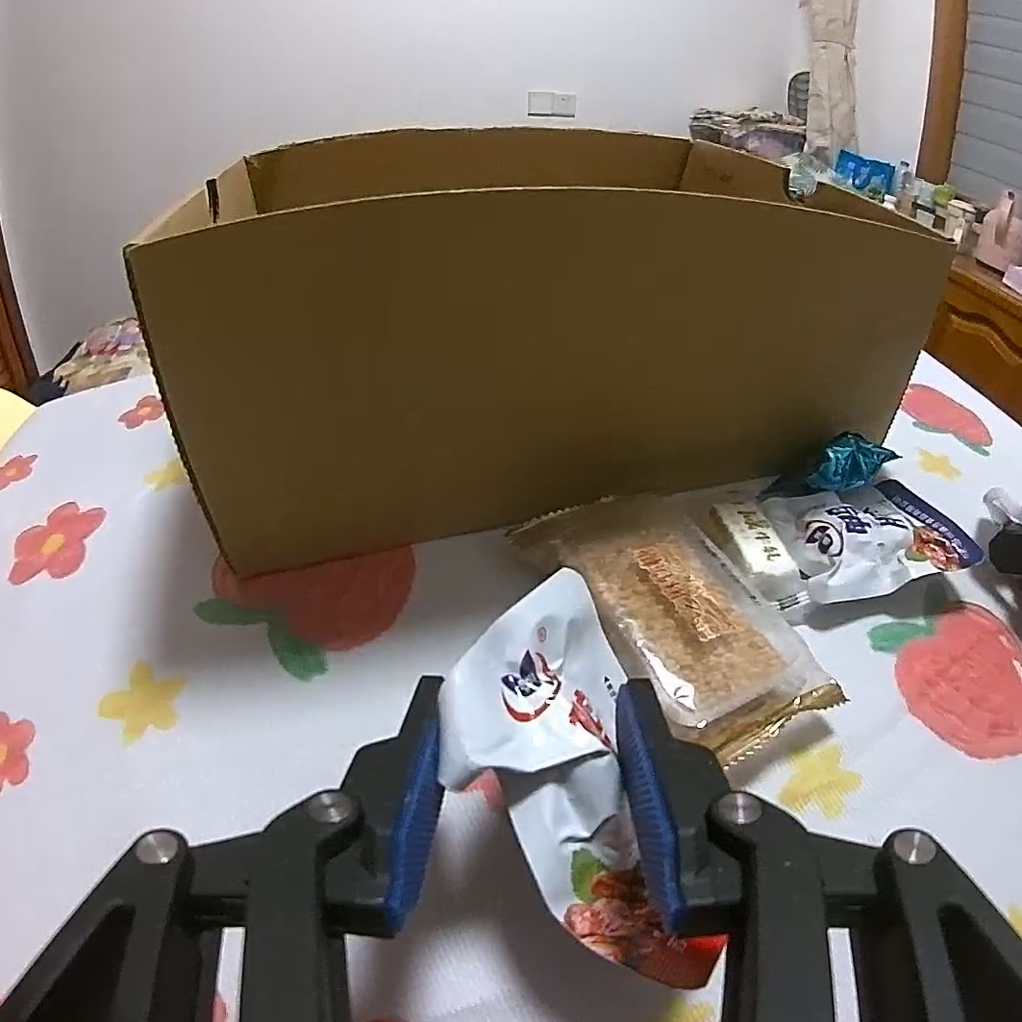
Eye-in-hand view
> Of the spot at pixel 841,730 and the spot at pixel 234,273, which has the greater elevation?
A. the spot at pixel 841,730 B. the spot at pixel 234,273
B. the spot at pixel 234,273
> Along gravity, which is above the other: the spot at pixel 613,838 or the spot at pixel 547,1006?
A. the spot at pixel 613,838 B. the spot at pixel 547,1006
A. the spot at pixel 613,838
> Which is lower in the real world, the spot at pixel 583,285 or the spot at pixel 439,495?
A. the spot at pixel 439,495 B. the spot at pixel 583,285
A. the spot at pixel 439,495
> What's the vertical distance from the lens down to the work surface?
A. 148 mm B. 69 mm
A. 148 mm
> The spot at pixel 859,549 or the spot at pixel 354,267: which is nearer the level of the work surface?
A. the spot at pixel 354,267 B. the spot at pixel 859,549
B. the spot at pixel 859,549
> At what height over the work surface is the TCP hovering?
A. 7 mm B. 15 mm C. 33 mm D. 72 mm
C. 33 mm
